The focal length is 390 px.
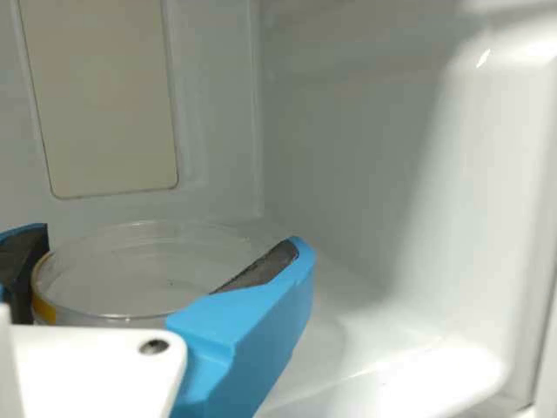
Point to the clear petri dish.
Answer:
(130, 293)

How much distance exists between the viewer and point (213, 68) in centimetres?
32.0
